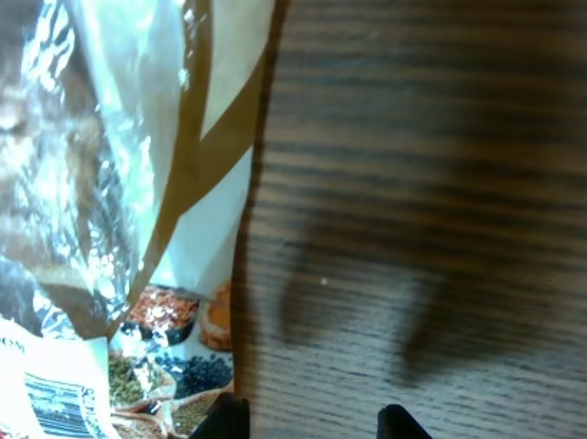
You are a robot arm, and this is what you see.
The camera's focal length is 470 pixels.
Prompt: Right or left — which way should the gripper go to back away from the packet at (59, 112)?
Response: Right.

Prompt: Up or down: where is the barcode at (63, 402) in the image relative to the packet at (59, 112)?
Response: Down.

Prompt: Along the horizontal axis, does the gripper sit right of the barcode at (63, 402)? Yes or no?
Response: Yes.

